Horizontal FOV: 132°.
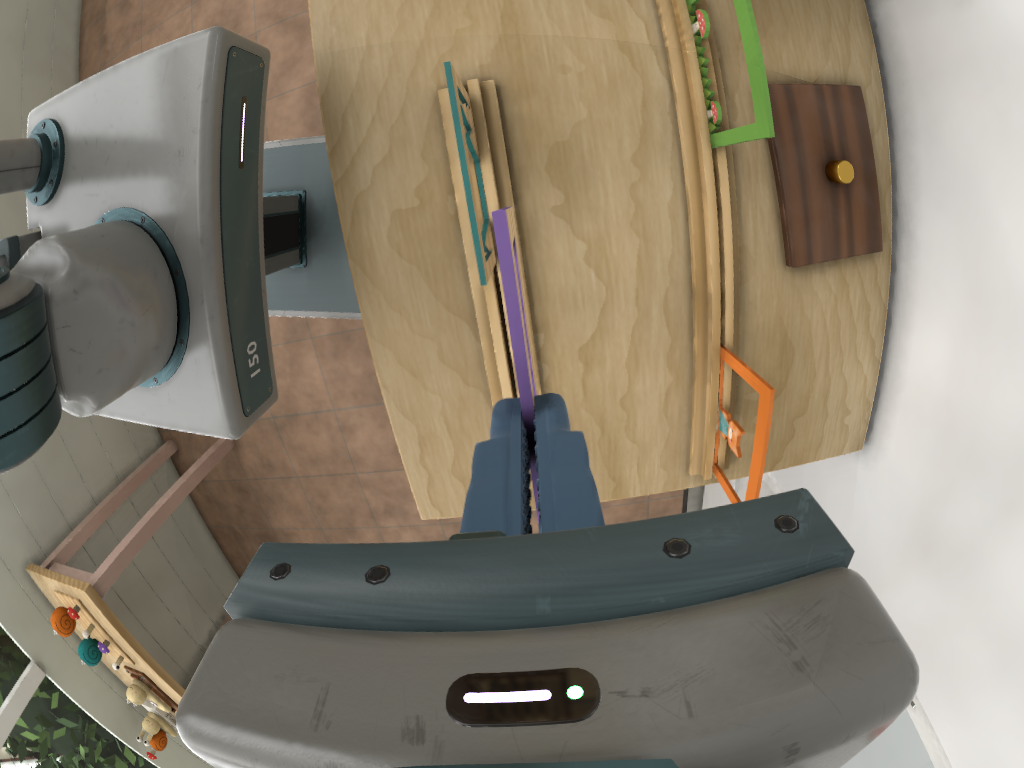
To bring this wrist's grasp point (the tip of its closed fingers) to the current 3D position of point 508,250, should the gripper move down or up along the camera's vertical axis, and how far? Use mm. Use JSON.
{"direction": "up", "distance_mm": 52}

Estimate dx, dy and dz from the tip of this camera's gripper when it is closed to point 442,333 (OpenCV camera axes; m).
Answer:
(-0.074, -0.062, 0.262)

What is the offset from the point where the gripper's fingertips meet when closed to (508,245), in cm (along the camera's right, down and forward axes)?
(-0.8, -5.3, -3.9)

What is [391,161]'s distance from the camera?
1.178 feet

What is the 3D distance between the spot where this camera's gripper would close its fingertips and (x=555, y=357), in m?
0.275

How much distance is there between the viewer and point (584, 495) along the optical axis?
0.334 feet

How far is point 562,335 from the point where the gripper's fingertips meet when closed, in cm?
27.0

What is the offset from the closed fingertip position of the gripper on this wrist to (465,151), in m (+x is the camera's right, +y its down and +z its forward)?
(-0.036, -0.159, 0.089)

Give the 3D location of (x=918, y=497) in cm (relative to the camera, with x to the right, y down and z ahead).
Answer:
(49.2, 13.7, 36.6)

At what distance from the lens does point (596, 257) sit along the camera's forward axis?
1.288 ft

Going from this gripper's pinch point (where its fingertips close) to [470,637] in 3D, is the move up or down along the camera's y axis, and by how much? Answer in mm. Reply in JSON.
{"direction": "down", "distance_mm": 23}

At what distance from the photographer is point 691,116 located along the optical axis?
1.075ft

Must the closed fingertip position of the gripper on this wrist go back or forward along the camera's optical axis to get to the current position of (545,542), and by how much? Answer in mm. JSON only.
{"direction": "back", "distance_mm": 91}

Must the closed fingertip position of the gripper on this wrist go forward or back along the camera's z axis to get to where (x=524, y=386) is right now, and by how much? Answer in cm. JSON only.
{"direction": "back", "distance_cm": 2.1}

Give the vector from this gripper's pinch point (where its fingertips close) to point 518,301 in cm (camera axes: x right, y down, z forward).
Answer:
(-0.5, -3.8, -3.2)

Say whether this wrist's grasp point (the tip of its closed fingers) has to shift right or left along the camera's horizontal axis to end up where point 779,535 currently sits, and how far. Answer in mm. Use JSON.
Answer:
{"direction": "right", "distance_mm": 38}

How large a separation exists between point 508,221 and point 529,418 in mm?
64

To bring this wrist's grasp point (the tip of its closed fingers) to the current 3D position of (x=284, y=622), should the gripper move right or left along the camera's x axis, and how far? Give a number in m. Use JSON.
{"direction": "left", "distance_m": 0.046}
